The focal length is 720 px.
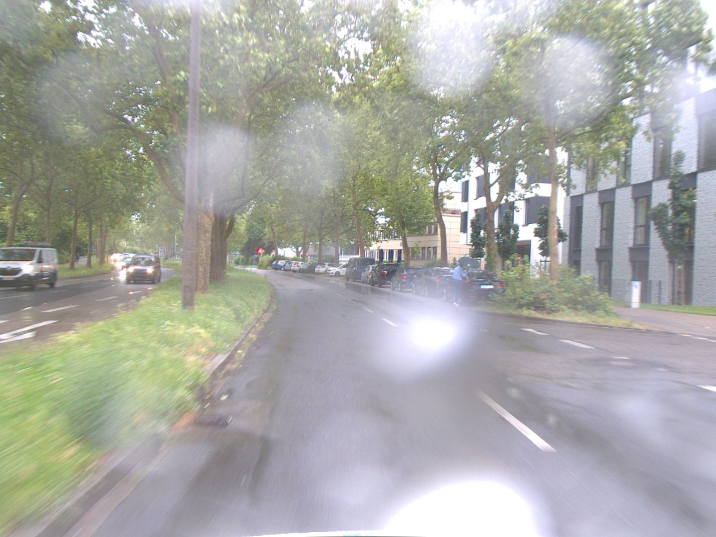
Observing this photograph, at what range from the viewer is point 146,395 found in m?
6.37

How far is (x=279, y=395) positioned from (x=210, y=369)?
5.27 ft

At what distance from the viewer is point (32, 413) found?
211 inches

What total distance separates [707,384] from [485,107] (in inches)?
787

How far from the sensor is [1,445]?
4.64 meters

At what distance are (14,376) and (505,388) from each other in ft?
18.6

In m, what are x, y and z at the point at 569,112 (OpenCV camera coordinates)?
(8.13, -5.72, 27.72)

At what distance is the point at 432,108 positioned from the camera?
39.0 m

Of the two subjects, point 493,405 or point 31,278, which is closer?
point 493,405

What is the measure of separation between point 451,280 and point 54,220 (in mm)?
50588

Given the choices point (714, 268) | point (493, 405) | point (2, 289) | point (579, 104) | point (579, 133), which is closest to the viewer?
point (493, 405)

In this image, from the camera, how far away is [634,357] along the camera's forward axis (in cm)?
1263

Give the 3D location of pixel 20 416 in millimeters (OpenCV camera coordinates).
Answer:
(-2400, 1006, 5156)

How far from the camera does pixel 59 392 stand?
5.86 meters

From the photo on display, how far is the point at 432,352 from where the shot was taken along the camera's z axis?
12818 millimetres

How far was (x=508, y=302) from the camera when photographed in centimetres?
2514

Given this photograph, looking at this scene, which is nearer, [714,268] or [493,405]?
[493,405]

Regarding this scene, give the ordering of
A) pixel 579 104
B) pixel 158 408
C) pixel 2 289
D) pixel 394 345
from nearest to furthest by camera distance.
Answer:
1. pixel 158 408
2. pixel 394 345
3. pixel 579 104
4. pixel 2 289

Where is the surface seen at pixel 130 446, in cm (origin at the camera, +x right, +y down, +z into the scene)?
(-174, 130, 556)

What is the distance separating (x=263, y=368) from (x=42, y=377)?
446 centimetres

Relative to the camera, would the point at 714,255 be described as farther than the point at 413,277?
No

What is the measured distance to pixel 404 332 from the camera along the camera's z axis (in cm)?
1611

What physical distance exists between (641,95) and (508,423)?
749 inches
